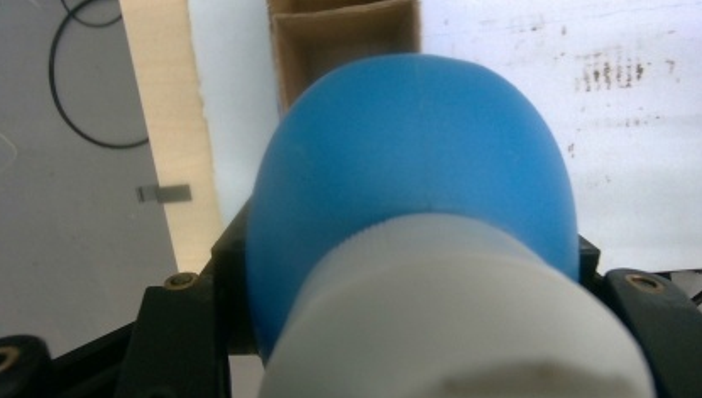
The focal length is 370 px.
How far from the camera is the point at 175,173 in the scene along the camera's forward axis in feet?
1.513

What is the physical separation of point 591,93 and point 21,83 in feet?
4.802

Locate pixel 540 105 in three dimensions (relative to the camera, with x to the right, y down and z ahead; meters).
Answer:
(0.210, -0.103, 0.406)

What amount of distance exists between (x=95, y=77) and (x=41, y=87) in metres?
0.176

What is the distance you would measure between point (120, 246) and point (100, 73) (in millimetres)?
545

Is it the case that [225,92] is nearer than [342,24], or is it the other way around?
[342,24]

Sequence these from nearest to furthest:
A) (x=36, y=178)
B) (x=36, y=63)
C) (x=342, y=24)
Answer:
1. (x=342, y=24)
2. (x=36, y=63)
3. (x=36, y=178)

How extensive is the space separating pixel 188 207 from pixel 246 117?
142 mm

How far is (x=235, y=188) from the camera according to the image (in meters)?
0.451

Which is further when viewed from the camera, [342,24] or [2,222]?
[2,222]

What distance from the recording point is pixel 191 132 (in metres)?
0.449

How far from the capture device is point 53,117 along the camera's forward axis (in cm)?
112.5

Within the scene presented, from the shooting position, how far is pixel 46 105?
1.118 meters

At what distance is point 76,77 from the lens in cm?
109.4

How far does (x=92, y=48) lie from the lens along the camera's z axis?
3.517 feet

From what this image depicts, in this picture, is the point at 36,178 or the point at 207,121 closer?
the point at 207,121

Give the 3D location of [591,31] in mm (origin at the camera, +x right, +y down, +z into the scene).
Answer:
(256, -178, 388)

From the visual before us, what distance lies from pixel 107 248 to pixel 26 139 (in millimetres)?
413

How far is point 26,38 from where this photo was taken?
1.072 meters

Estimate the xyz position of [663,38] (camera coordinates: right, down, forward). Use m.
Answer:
(0.332, -0.171, 0.388)

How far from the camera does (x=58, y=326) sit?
1.283 metres

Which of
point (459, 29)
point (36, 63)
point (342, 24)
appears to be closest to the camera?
point (342, 24)

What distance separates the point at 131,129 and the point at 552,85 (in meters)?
1.152
